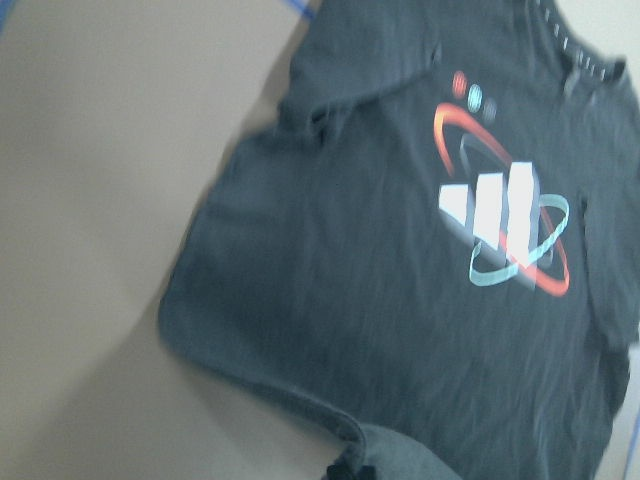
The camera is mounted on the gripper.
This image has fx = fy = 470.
- Report the depth value at pixel (517, 345).
(1) 99.0 centimeters (2) 22.2 centimeters (3) 10.5 centimeters (4) 46.9 centimeters
- (4) 46.9 centimeters
- Which is the far one, pixel (248, 67) or pixel (612, 25)?
(1) pixel (248, 67) (2) pixel (612, 25)
- (2) pixel (612, 25)
- Find the depth of pixel (64, 230).
(1) 28.8 centimeters (2) 51.0 centimeters
- (1) 28.8 centimeters
- Roughly how far is pixel (517, 345) from pixel (612, 25) in the actual scene?
(1) 41.8 centimeters (2) 71.9 centimeters (3) 14.2 centimeters (4) 24.3 centimeters
- (1) 41.8 centimeters
- how far away is pixel (234, 431) from the camera in this shot
(1) 33.7 centimeters (2) 67.3 centimeters
- (1) 33.7 centimeters
